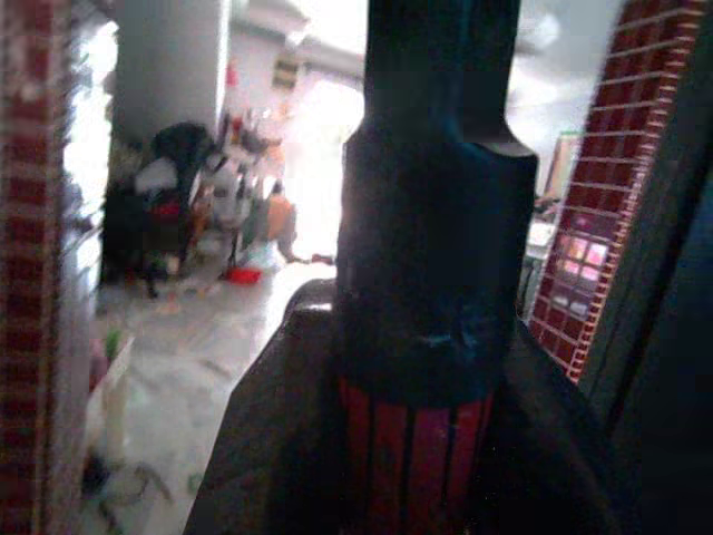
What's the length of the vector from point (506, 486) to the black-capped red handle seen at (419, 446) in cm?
1.2 cm.
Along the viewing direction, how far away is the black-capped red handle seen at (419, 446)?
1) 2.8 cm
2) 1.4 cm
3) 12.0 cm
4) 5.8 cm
4) 5.8 cm
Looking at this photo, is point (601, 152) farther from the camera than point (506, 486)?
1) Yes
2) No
1) Yes
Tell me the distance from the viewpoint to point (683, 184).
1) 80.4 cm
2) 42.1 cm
1) 80.4 cm
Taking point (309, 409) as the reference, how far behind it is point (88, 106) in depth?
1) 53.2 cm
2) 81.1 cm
1) 53.2 cm
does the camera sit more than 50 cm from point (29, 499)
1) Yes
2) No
1) Yes
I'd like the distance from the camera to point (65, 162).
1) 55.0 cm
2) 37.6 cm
1) 55.0 cm
